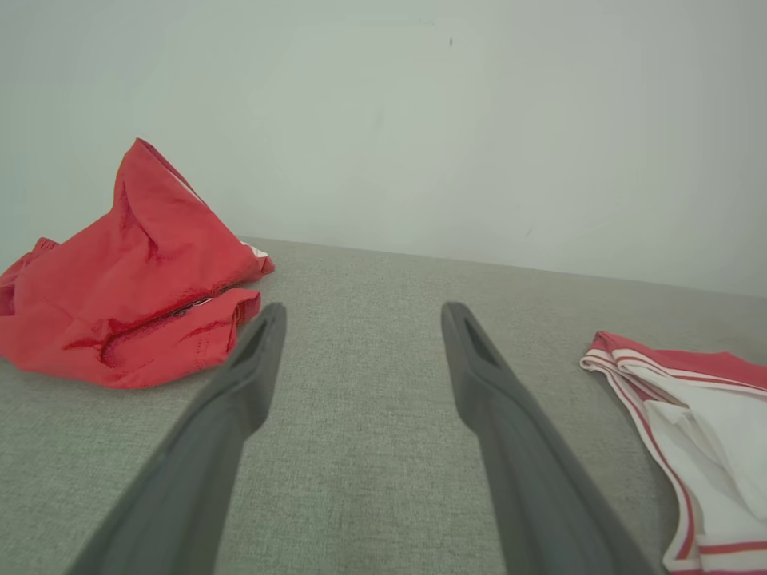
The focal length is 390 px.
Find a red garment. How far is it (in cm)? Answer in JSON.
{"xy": [87, 316], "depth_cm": 23.8}
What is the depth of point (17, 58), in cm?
52.2
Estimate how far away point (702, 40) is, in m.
0.495
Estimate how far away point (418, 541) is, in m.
0.182
